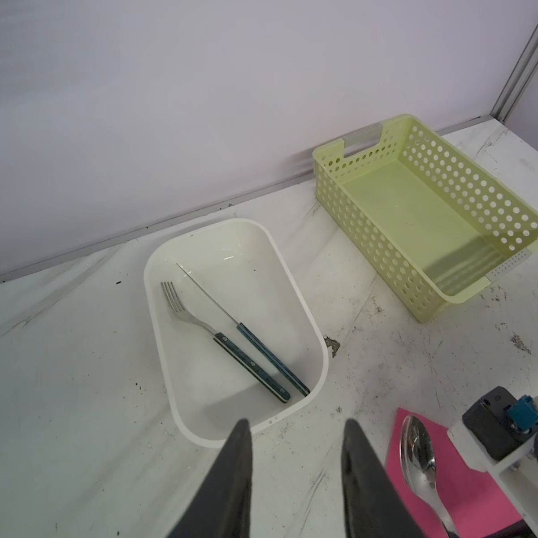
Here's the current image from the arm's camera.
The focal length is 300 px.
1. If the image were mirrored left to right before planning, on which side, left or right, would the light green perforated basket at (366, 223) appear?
left
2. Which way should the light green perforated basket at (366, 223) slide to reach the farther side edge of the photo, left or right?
left
